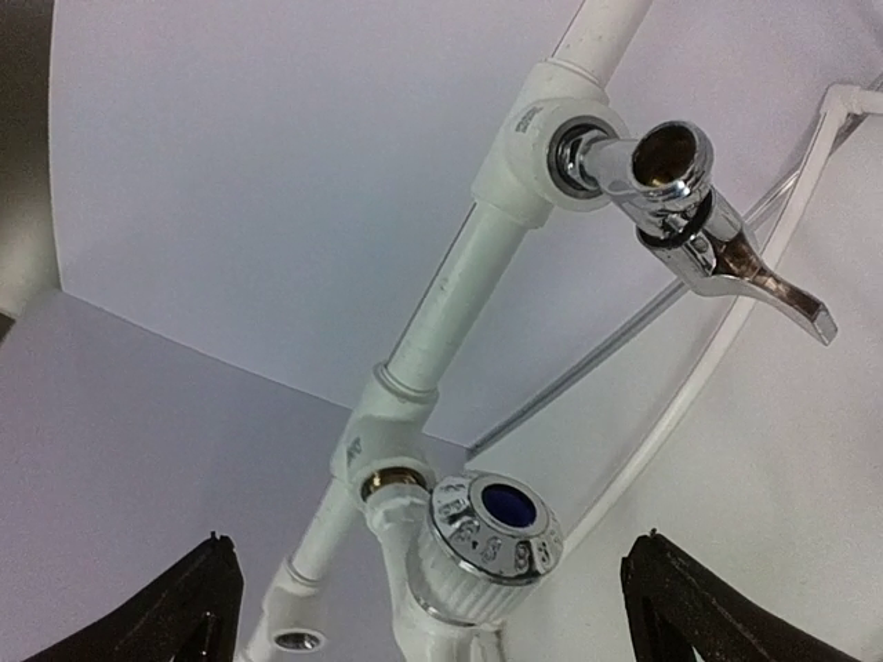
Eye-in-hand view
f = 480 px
(1) sideways and vertical correction to aim the gripper at the shiny silver faucet (cm)? Tell me briefly.
Solution: Move 4.9cm right and 7.6cm up.
(2) sideways and vertical correction to aim the gripper at the white pipe at (486, 244) (cm)? Tell me briefly.
Solution: Move 1.9cm right and 3.7cm up.
(3) Does the TCP fall short of the white pipe at (486, 244) after 20cm along its heading?
Solution: no
(4) How far into the scene is the shiny silver faucet, counting from the camera (cm)? Tell me briefly.
Solution: Somewhere near 9.8cm.
